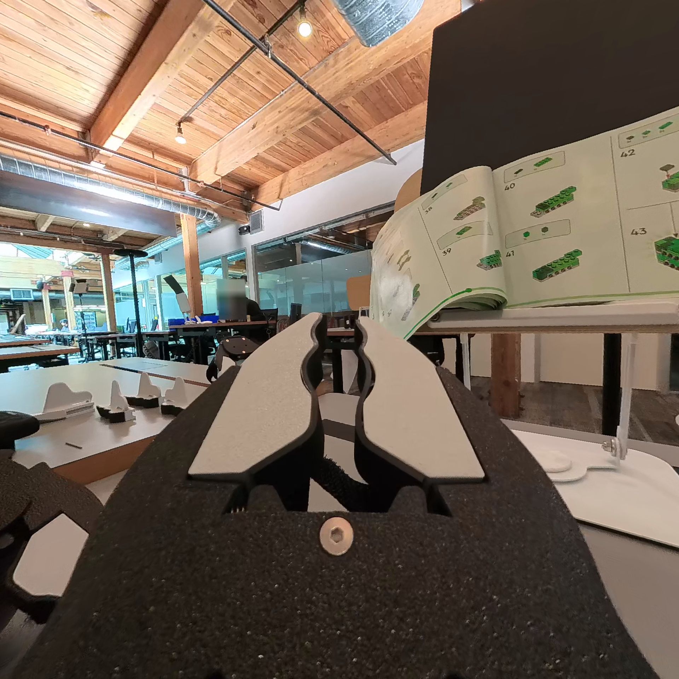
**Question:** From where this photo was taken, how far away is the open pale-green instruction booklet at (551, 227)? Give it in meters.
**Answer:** About 0.280 meters.

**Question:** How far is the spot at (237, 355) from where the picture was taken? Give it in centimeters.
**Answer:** Maybe 59.6 centimeters.

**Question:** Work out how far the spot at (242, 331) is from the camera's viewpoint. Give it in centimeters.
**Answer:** Around 332.2 centimeters.

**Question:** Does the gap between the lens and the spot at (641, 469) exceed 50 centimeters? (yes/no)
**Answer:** no

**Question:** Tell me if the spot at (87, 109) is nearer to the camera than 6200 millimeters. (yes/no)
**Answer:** yes

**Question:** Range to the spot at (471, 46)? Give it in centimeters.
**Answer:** I'd estimate 38.3 centimeters.

